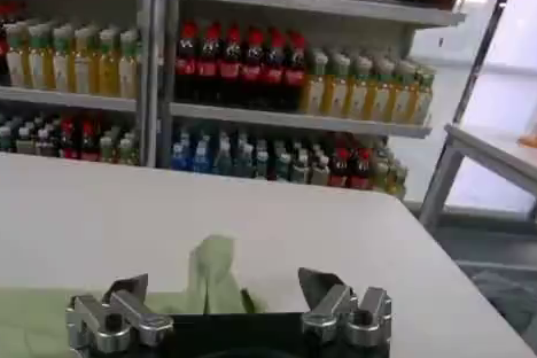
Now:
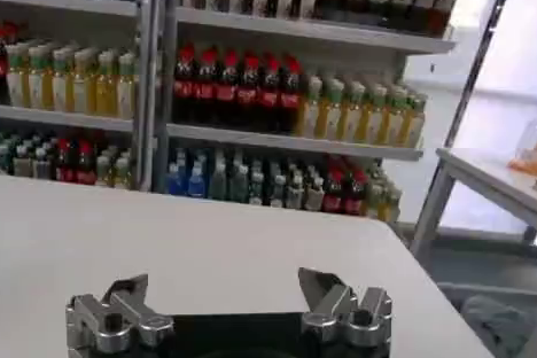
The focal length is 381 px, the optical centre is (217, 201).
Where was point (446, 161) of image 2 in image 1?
[455, 137]
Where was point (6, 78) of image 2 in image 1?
[6, 58]
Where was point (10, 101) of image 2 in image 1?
[11, 82]
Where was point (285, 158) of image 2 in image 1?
[290, 137]
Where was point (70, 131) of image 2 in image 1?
[72, 112]
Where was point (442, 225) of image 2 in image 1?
[449, 203]
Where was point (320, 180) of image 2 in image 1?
[326, 159]
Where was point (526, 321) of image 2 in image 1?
[533, 298]
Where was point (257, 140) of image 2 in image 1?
[262, 119]
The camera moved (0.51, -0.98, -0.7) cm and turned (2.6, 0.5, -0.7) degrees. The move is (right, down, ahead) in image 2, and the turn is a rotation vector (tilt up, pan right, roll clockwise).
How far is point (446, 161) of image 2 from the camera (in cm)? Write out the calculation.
Same point in image 1: (455, 137)
Lens distortion: small
With the camera's turn undone = (455, 137) rotated by (-2.6, -0.5, 0.7) degrees = (450, 158)
Shift in x = 450 - 446 = 4 px, too small to triangulate
Depth ≈ 111.4 cm
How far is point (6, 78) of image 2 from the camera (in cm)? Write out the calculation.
Same point in image 1: (6, 58)
Lens distortion: small
With the camera's turn undone = (6, 58) rotated by (-2.6, -0.5, 0.7) degrees = (7, 74)
Shift in y = 74 - 78 = -4 px, too small to triangulate
Depth ≈ 125.5 cm
